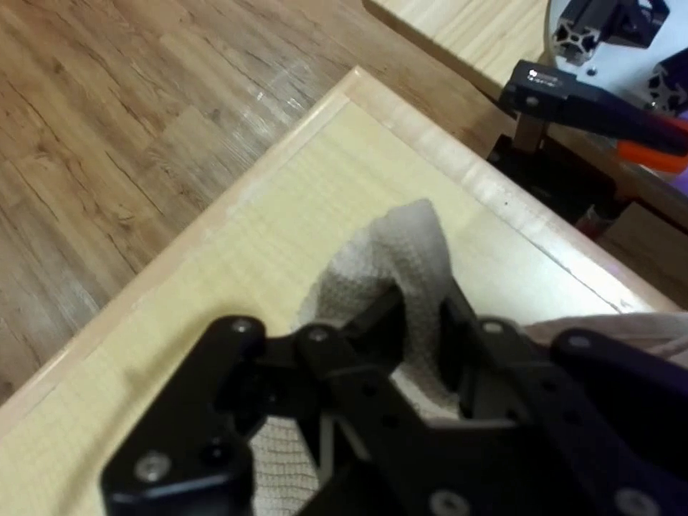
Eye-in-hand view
what is distance of the black-and-orange clamp at (600,118) to the camera
A: 27.7 centimeters
B: 13.4 centimeters
A
what is distance of the surface at (434,35) to the camera
A: 53.1 centimeters
B: 125.2 centimeters
C: 81.5 centimeters
D: 34.6 centimeters
D
what is distance of the surface at (583,107) to the camera
A: 27.7 centimeters
B: 16.3 centimeters
A
what is distance of the surface at (312,360) to the camera
A: 41.3 centimeters
B: 78.4 centimeters
C: 11.5 centimeters
D: 21.8 centimeters
C
what is distance of the surface at (157,120) to the camera
A: 138.1 centimeters
B: 20.6 centimeters
C: 73.2 centimeters
D: 38.8 centimeters
A
what is distance of the surface at (208,163) to the camera
A: 188.7 centimeters
B: 131.3 centimeters
C: 271.1 centimeters
B
Is distance camera to the surface at (30,51) smaller than 200 centimeters?
A: No
B: Yes
B
